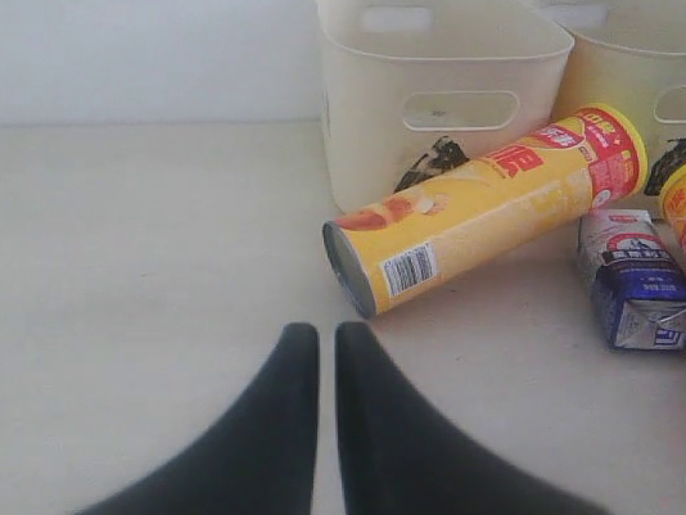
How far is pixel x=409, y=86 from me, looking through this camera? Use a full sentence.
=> As far as I can tell, pixel x=409, y=86 is 16.1 in from the camera.
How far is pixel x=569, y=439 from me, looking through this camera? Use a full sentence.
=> As far as I can tell, pixel x=569, y=439 is 13.6 in from the camera.
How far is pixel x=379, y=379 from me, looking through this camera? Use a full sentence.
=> As far as I can tell, pixel x=379, y=379 is 3.6 in from the camera.
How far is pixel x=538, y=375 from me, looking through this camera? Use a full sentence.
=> As far as I can tell, pixel x=538, y=375 is 15.1 in from the camera.
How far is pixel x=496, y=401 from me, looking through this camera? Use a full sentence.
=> As far as I can tell, pixel x=496, y=401 is 14.4 in from the camera.
